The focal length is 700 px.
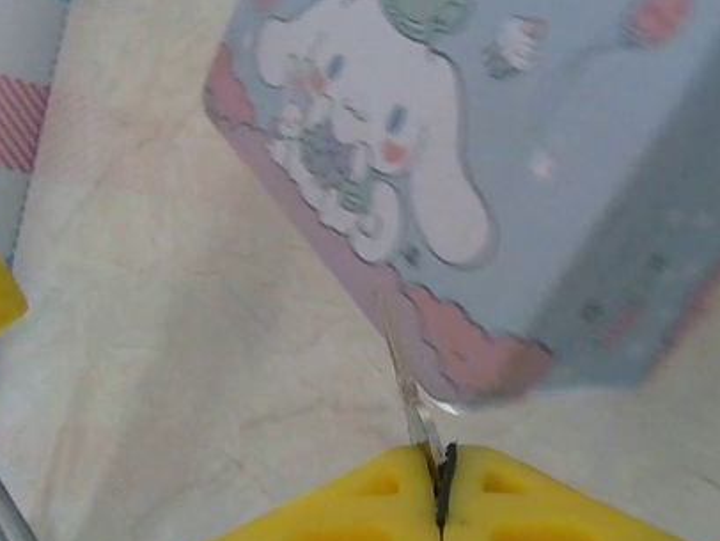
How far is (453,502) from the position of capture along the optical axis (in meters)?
0.08

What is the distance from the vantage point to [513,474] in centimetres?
8.2

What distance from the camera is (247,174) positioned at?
37.7cm

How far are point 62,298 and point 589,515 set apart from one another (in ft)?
1.80

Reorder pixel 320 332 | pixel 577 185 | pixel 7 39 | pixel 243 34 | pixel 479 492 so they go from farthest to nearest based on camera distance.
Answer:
pixel 7 39
pixel 320 332
pixel 243 34
pixel 577 185
pixel 479 492

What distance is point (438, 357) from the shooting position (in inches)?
6.33

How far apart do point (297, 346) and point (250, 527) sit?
0.25 metres

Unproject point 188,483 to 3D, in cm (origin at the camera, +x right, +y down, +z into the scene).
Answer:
(-8.9, 11.2, 38.6)

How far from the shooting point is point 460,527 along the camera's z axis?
0.234 ft

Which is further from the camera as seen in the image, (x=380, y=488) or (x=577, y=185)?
(x=577, y=185)

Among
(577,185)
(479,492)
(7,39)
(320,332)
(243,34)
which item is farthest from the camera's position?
(7,39)

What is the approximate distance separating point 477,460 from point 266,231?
11.06 inches

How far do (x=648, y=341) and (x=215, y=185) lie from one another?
0.919 ft

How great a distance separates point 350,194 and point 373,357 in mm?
112

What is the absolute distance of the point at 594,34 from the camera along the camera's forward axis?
13.5 cm

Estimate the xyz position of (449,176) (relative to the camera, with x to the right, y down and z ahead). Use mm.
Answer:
(21, -22, 163)

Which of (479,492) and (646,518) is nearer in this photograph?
(479,492)

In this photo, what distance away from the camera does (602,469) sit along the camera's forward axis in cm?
20.5

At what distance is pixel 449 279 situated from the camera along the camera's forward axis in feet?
0.53

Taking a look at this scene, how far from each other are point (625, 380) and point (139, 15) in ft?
1.52

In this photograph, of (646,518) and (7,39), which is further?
(7,39)

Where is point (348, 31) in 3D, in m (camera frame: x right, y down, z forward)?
(-0.003, -0.069, 0.199)

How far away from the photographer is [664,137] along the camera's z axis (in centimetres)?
12.4
